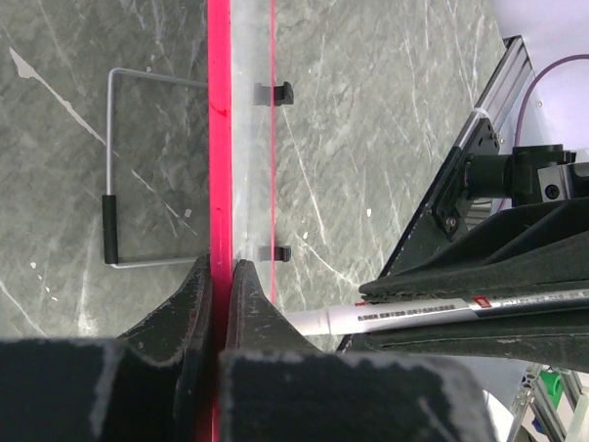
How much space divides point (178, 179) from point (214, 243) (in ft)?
0.81

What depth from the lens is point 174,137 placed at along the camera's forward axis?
1.134 feet

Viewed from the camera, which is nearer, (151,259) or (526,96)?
(151,259)

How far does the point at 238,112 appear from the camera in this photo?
130mm

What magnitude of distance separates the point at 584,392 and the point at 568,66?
761 millimetres

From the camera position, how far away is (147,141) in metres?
0.33

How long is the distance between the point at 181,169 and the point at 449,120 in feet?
1.43

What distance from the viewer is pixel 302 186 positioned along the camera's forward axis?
448 mm

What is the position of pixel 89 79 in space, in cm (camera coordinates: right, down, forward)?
(-15.2, -10.5, 29.6)

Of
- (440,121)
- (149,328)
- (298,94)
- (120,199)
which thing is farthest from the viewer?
(440,121)

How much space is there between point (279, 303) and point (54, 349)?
412 mm

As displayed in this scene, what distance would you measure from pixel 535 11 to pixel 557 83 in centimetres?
14.5

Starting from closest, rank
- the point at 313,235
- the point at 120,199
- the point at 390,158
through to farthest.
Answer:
the point at 120,199, the point at 313,235, the point at 390,158

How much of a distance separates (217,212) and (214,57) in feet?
0.14

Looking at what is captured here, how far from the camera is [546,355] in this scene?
12.8cm

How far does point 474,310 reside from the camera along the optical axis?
140 mm

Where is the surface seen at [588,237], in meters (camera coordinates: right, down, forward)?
(0.080, 0.004, 0.125)

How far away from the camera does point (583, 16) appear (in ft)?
2.29

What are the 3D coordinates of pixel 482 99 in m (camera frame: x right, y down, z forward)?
(0.291, -0.191, 0.693)

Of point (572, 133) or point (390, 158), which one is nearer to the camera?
point (390, 158)

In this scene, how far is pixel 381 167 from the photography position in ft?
1.75

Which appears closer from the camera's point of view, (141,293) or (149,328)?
(149,328)

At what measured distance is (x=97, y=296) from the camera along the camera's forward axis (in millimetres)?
311
